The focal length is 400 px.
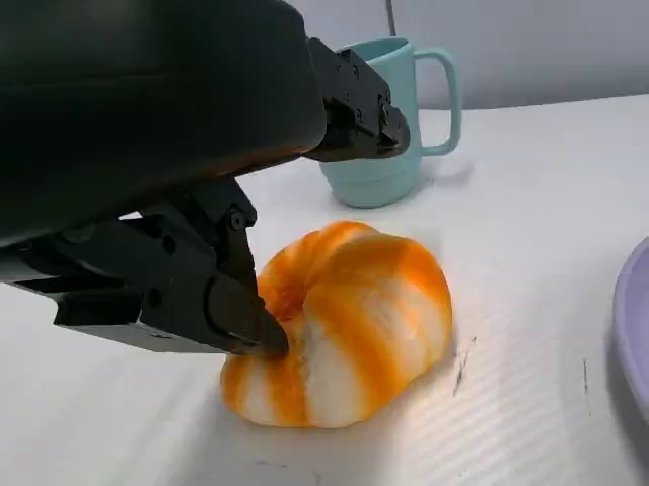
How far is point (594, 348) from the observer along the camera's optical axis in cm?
15.7

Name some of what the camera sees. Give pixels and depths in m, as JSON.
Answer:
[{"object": "bread", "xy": [339, 324], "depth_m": 0.134}]

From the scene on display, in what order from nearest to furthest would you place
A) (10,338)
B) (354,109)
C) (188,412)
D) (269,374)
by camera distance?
(354,109)
(269,374)
(188,412)
(10,338)

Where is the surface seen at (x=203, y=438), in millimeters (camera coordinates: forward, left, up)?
(164, 52, -81)

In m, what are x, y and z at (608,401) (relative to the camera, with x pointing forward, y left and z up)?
(0.139, -0.098, -0.056)

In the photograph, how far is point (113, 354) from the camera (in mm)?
223

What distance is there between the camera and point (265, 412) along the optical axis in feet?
0.476

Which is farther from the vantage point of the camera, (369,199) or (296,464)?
(369,199)

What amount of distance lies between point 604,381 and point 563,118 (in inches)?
10.71

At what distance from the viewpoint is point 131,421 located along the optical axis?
0.589ft

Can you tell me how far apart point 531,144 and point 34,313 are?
39.6cm

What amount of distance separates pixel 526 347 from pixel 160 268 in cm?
14.7

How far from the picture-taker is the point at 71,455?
0.171m

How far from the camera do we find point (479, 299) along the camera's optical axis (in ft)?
0.637

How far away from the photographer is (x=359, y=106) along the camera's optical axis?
125mm

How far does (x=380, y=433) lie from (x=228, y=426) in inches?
2.52

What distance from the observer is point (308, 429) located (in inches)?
6.16

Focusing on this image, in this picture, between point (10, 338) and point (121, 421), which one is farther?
point (10, 338)
